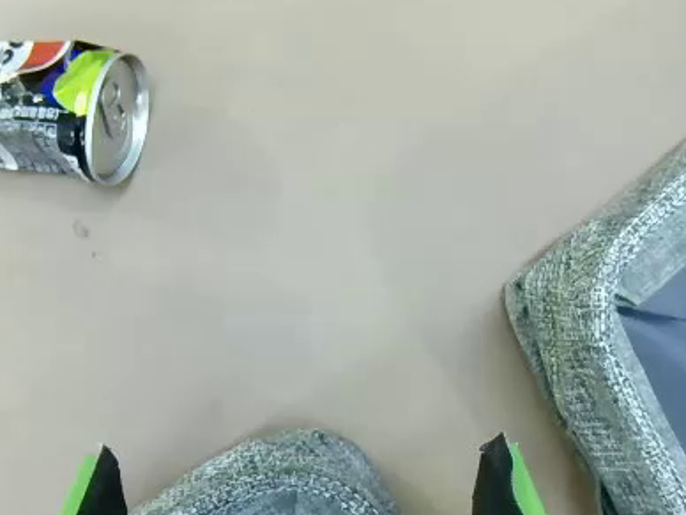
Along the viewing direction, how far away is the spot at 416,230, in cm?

24.7 centimetres

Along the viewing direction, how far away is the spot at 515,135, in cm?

25.2 centimetres

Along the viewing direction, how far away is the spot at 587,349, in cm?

15.9 centimetres

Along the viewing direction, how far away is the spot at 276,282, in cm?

24.5 centimetres

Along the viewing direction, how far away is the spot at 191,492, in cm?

16.1 centimetres

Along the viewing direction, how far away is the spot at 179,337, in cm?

24.3 centimetres

